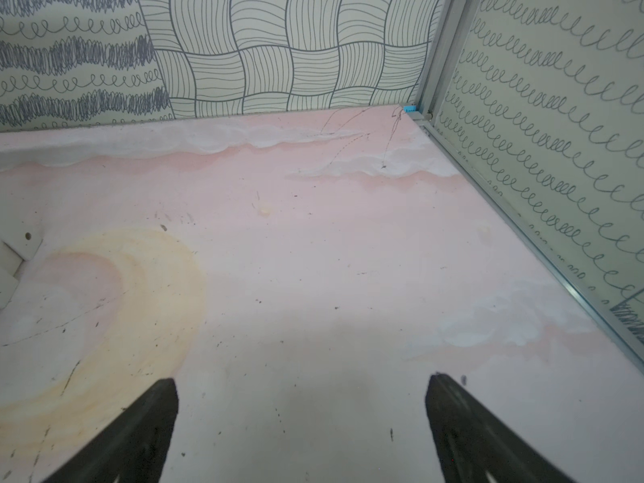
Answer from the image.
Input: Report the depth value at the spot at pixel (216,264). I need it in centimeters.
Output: 21.0
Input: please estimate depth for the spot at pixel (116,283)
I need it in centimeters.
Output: 19.1
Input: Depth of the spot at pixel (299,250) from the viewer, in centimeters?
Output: 22.6
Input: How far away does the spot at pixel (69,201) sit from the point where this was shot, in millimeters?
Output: 239
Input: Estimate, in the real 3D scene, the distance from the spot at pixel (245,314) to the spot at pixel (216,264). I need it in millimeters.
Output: 49
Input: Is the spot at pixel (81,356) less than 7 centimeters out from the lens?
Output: No
